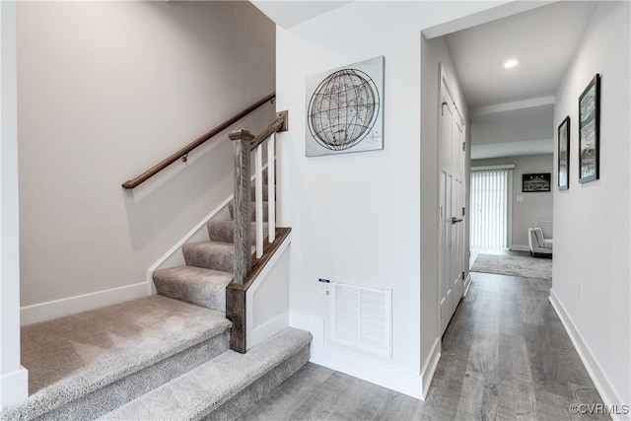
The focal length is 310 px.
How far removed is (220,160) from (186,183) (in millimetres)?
436

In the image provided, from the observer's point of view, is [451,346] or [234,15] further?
[234,15]

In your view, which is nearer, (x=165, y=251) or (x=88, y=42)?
(x=88, y=42)

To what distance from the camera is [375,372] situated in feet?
6.05

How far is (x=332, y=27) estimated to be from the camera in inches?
77.8

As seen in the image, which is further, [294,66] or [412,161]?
[294,66]

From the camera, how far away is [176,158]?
2387 millimetres

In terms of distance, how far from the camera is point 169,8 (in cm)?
241

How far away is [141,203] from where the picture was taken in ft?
7.43

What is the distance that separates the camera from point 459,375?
6.40 feet

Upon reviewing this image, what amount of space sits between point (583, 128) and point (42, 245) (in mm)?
3632

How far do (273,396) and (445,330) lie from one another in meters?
1.63

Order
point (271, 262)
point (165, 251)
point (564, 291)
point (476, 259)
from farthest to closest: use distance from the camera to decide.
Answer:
point (476, 259) → point (564, 291) → point (165, 251) → point (271, 262)

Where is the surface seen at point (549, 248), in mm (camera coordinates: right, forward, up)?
(4833, 6367, -794)

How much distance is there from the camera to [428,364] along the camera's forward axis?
1.88 m

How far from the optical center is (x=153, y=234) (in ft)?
7.68

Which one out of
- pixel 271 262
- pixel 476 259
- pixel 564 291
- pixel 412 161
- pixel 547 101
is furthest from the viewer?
pixel 476 259

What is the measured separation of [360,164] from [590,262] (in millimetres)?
1699

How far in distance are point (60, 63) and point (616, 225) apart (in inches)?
128

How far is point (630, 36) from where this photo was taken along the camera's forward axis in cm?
149

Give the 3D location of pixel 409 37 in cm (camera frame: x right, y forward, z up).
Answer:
(52, 172, 96)

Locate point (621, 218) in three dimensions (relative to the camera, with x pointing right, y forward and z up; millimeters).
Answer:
(1550, 1562, -40)

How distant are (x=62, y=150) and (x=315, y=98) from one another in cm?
158
